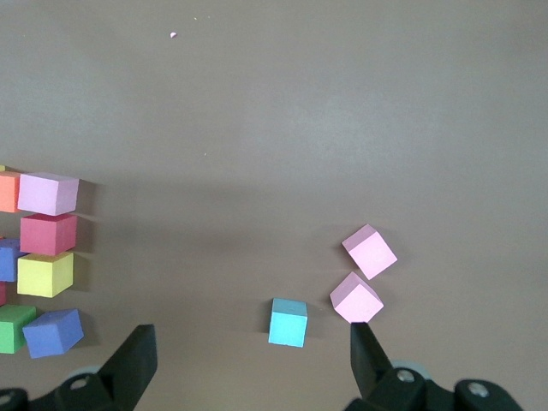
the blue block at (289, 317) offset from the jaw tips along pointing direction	38.9 cm.
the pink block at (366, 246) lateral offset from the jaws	Right 16.3 cm.
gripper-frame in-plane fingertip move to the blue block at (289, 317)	Right 3.8 cm / down 17.7 cm.
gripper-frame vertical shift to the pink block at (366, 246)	Down 4.9 cm.
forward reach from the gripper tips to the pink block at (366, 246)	37.7 cm.
